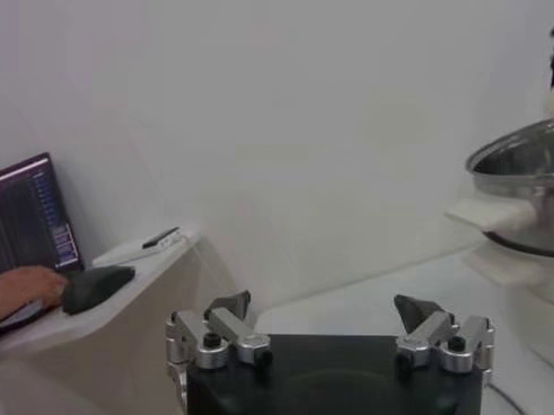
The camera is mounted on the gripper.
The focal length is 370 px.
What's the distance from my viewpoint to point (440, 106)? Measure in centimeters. Depth: 64.4cm.
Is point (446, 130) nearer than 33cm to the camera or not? no
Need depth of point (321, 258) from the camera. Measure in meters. It's 0.747m away.
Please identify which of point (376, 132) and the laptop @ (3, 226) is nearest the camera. Point (376, 132).
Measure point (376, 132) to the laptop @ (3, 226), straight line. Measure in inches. 30.4in or so.
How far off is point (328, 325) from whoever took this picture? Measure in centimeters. It's about 63.4cm away.
